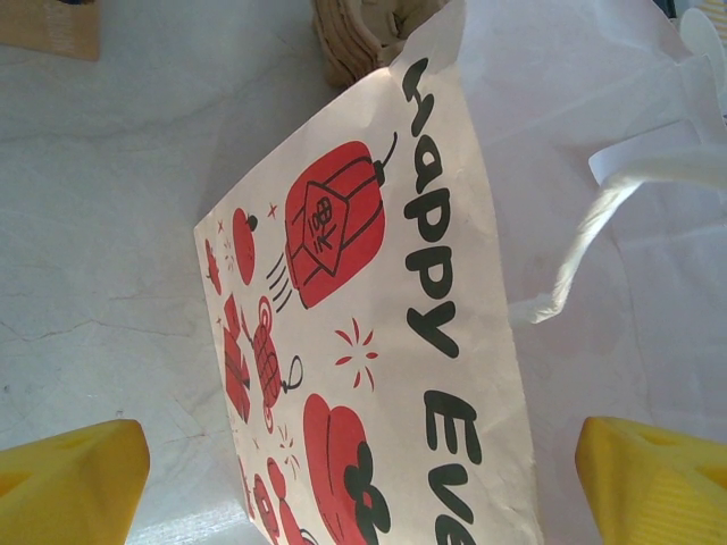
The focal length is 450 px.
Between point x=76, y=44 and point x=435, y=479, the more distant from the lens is point x=76, y=44.
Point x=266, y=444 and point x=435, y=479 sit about 5.5 in from each other.
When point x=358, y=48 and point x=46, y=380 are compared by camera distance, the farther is point x=358, y=48.
